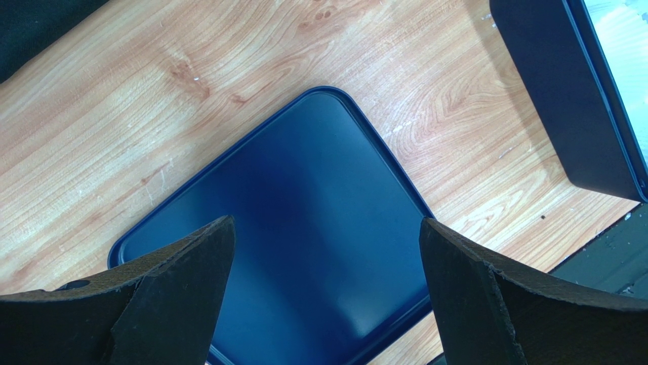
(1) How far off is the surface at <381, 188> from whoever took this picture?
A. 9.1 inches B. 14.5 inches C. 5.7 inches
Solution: A
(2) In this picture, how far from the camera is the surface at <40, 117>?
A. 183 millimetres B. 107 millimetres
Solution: A
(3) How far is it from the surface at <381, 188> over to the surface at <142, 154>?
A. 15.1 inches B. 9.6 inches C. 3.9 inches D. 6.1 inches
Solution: D
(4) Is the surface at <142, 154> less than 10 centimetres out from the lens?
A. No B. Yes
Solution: A
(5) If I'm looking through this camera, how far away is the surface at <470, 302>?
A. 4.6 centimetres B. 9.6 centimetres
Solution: B
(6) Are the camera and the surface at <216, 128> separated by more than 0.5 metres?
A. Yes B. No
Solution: B
